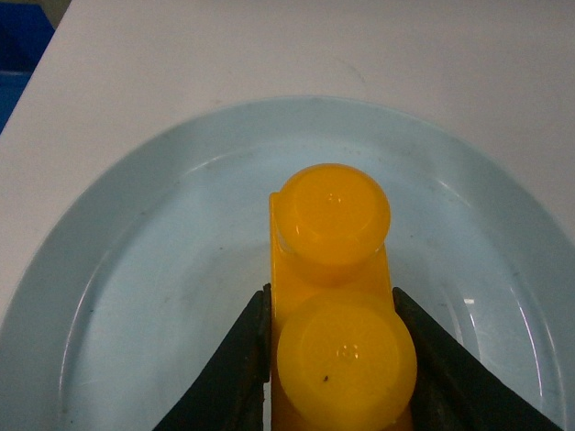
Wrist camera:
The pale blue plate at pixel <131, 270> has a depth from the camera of 13.3 centimeters.
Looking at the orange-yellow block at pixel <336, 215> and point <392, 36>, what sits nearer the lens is the orange-yellow block at pixel <336, 215>.
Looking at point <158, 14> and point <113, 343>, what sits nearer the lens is point <113, 343>.
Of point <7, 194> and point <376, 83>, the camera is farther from point <376, 83>.
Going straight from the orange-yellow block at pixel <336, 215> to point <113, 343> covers 9.1 centimeters.
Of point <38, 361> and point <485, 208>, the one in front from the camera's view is point <38, 361>.
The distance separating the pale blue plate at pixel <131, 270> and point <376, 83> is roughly 14.3 centimeters.
